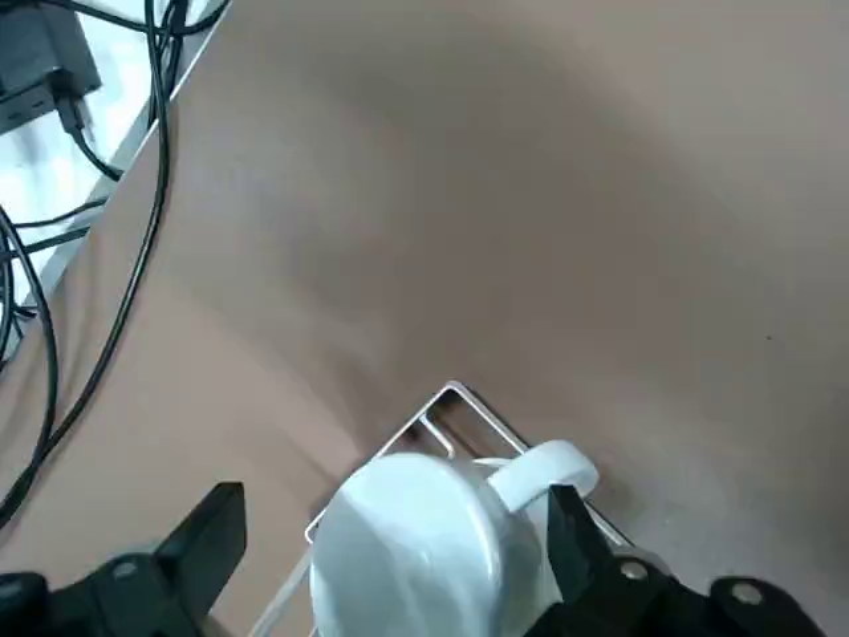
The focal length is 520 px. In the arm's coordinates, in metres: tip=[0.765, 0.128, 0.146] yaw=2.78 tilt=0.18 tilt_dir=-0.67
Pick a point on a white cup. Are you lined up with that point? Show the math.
White cup: at (429, 551)
Going straight down, the gripper lands at: (399, 492)
Gap right in the picture ~ 0.012 m
Gap up in the picture ~ -0.008 m
Picture right, in the arm's axes = (cos(yaw), sin(yaw)) = (cos(2.78), sin(2.78)) = (-0.935, 0.354)
Picture up, in the arm's axes = (-sin(yaw), cos(yaw)) = (-0.354, -0.935)
Move = gap right * picture right + gap up * picture up = 0.012 * (-0.935, 0.354) + (-0.008) * (-0.354, -0.935) = (-0.008, 0.012) m
Goal = tip + move = (0.765, 0.128) + (-0.008, 0.012) = (0.757, 0.140) m
Length of the move = sqrt((-0.008)**2 + 0.012**2) = 0.014 m
Lined up (within 0.02 m)? 0.014 < 0.02, so yes
